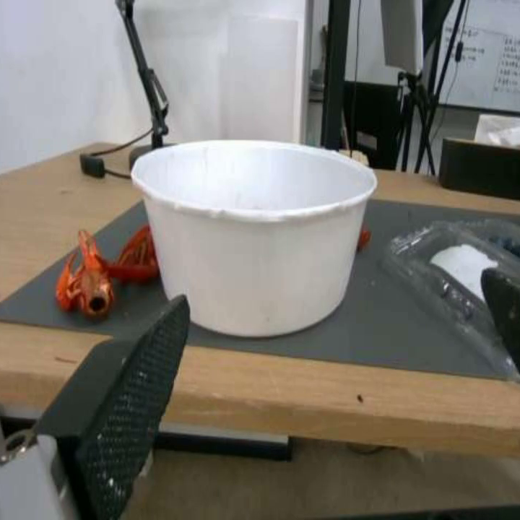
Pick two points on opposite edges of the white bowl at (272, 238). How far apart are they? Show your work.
True span ~ 16.8 cm
Edges: (154, 238), (357, 238)
Span in pixels = 357 - 154 = 203 px
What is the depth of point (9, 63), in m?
0.809
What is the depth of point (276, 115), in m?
0.780
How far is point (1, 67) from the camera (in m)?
0.813
